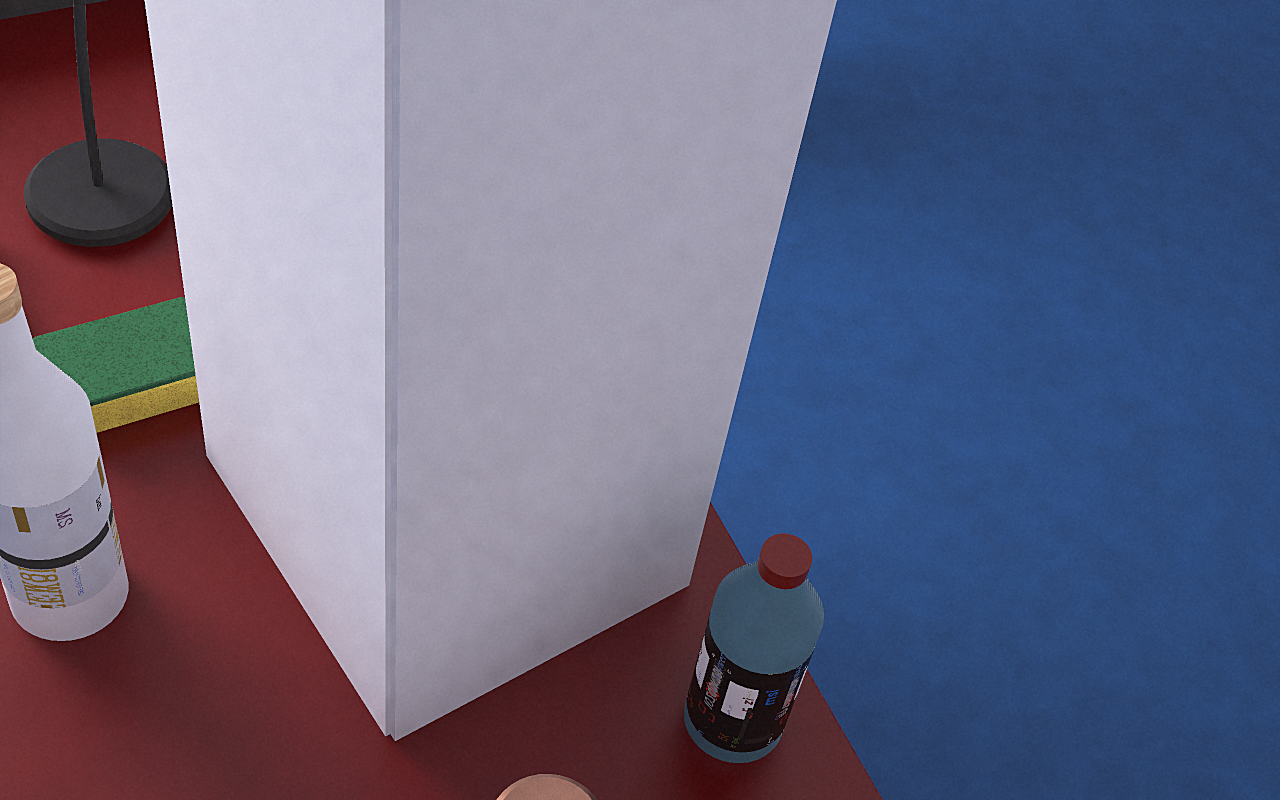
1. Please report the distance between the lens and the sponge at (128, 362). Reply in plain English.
Approximately 120.6 cm.
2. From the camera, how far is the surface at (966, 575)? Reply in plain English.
Depth: 229.4 cm.
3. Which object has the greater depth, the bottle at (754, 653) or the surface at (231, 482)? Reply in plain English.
That would be the surface at (231, 482).
